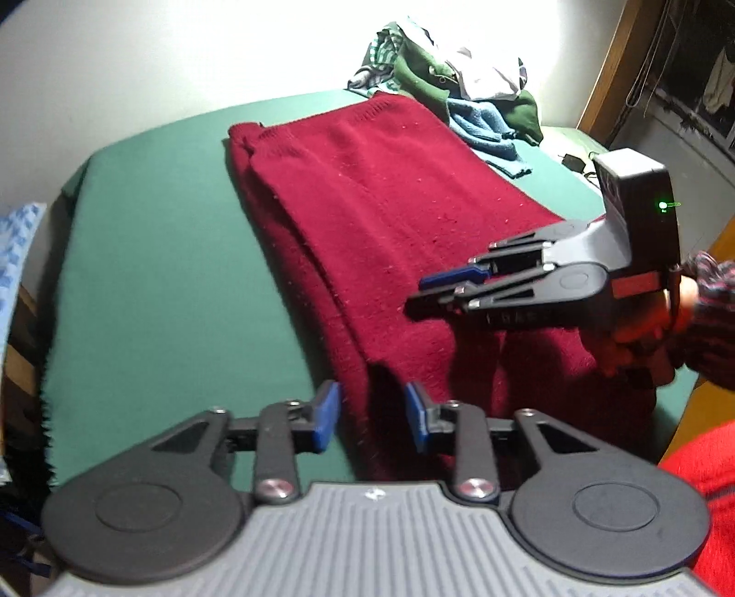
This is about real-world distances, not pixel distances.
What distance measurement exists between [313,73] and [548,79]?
0.869 m

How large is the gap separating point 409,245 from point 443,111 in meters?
0.316

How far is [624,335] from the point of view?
189 millimetres

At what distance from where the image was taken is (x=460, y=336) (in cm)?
23.1

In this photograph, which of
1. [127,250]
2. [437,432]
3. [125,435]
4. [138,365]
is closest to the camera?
[437,432]

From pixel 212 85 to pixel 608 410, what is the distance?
738 mm

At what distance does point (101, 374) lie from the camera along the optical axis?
209 mm

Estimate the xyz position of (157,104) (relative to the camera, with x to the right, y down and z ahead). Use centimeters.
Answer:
(-39.3, -35.9, 43.7)

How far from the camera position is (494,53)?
18.39 inches

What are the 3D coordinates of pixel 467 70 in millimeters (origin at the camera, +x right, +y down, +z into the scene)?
(152, -401, 471)

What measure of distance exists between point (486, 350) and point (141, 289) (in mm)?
301

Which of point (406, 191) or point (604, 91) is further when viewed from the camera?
point (604, 91)

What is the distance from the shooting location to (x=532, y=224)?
381mm

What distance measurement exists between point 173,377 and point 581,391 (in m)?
0.317

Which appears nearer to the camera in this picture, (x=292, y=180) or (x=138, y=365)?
(x=138, y=365)

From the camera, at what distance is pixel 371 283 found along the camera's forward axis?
274 millimetres

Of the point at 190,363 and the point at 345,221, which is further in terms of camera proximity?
the point at 345,221

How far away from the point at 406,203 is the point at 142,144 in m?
0.453

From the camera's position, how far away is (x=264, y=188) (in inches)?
13.46

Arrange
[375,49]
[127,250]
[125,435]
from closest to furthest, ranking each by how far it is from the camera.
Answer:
[125,435], [127,250], [375,49]

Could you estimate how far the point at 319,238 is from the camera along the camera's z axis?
29.6 centimetres

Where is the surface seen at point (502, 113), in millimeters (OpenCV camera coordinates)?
(233, -363, 544)

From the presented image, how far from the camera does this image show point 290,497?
0.193 feet
